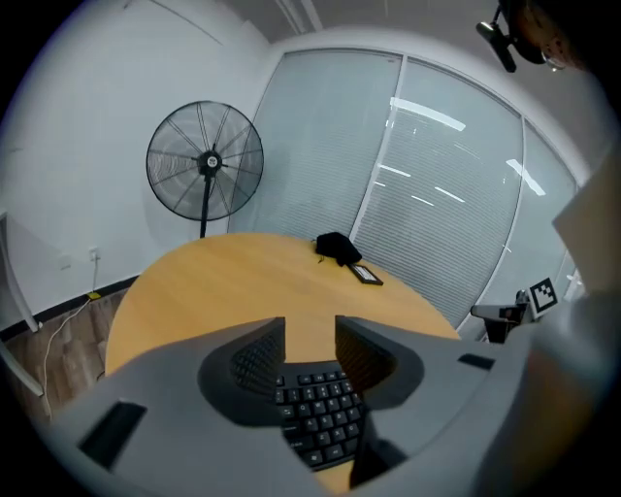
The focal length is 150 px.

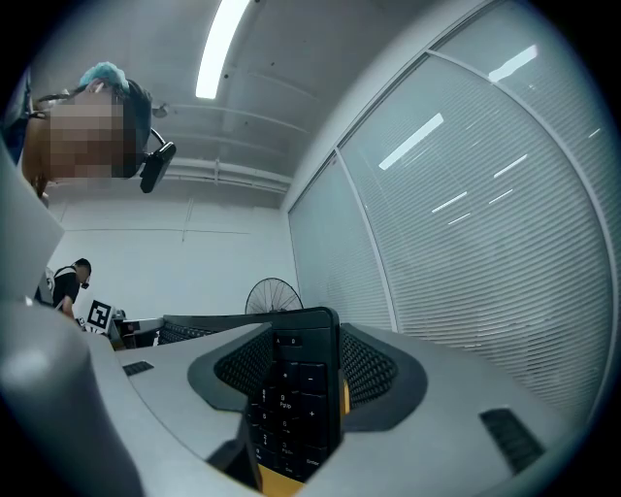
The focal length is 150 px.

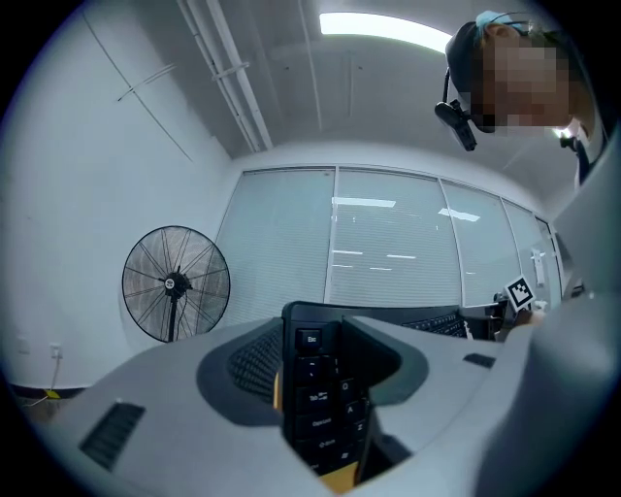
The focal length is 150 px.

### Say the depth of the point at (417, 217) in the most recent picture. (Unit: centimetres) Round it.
107

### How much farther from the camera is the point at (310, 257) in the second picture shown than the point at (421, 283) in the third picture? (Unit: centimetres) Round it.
56

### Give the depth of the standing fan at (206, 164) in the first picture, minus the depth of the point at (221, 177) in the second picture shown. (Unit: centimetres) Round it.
-80

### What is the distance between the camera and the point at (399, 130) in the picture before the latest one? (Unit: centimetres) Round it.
66

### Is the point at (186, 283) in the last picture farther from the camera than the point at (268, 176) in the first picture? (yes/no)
No.

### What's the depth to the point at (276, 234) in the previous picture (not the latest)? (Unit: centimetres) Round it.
200

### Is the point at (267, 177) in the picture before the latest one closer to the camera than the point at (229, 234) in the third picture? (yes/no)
No.

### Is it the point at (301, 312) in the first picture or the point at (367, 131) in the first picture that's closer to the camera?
point at (301, 312) in the first picture

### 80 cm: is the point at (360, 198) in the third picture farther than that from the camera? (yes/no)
Yes.

